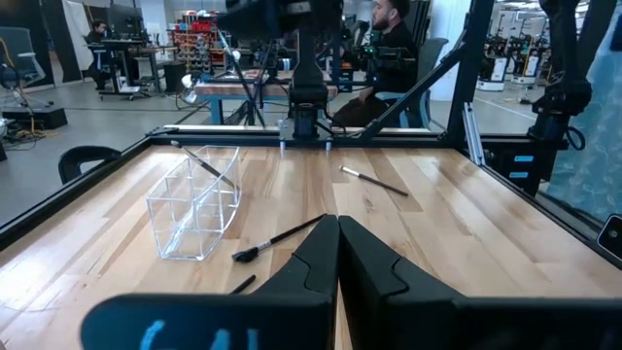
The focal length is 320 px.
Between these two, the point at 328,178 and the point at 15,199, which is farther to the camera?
the point at 15,199

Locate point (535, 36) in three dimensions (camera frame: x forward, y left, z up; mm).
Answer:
(3962, -2834, 1812)

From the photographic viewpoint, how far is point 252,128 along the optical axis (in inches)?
32.22

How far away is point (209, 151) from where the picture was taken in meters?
0.70

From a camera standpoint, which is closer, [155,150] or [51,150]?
[155,150]

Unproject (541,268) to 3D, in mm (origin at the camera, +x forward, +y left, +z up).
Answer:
(356, -261, -103)

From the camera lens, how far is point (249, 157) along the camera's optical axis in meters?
0.68

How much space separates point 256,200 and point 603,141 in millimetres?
2210

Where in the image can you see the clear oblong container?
[198, 210]

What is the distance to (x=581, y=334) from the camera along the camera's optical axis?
0.120 ft

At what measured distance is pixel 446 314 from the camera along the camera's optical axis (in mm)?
40

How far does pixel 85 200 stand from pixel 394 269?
22.05 inches

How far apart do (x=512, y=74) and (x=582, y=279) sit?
185.46 inches

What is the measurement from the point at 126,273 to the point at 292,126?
53.4cm

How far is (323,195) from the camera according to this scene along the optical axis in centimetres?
51.5

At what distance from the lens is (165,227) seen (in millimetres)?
411

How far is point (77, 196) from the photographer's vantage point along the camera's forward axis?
49.5 cm

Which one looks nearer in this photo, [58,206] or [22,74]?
[58,206]
